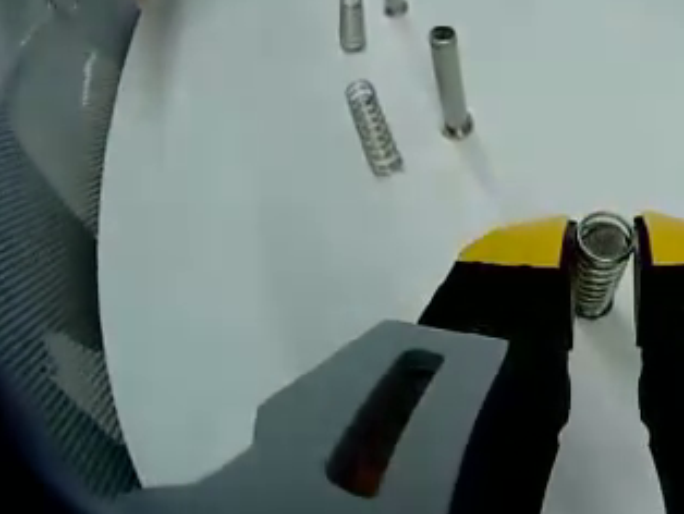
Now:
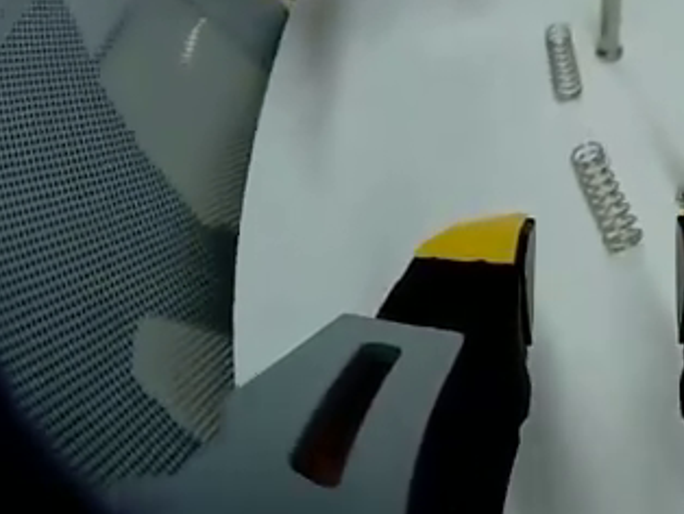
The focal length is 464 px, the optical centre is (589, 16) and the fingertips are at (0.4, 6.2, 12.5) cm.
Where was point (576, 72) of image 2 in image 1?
[362, 31]
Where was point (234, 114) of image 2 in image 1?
[96, 107]
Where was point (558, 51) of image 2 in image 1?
[351, 14]
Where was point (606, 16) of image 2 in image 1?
out of view
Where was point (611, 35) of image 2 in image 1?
out of view
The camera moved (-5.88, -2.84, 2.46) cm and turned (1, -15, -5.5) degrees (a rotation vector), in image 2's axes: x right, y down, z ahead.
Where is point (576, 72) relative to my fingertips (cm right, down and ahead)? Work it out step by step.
Same point in image 1: (362, 31)
Lens distortion: too large to triangulate
Estimated depth ≈ 26.6 cm
Right of the camera = (x − centre x) × depth ÷ focal length = (576 − 589) × 26.6 ÷ 464 = -0.7 cm
Down from the camera = (y − centre y) × depth ÷ focal length = (72 − 16) × 26.6 ÷ 464 = 3.2 cm
Offset = (right, down, depth) − fingertips = (-0.7, 3.2, 26.6) − (0.4, 6.2, 12.5) = (-1.1, -3.0, 14.1) cm
Between the fingers? no
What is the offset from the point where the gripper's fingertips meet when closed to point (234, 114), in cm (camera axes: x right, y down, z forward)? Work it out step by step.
Same point in image 1: (96, 107)
Lens distortion: too large to triangulate
Estimated depth ≈ 22.3 cm
Right of the camera ≈ -22.3 cm
Down from the camera ≈ 6.2 cm
Offset = (right, down, depth) − fingertips = (-22.3, 6.2, 22.3) − (0.4, 6.2, 12.5) = (-22.7, 0.0, 9.8) cm
Between the fingers? no
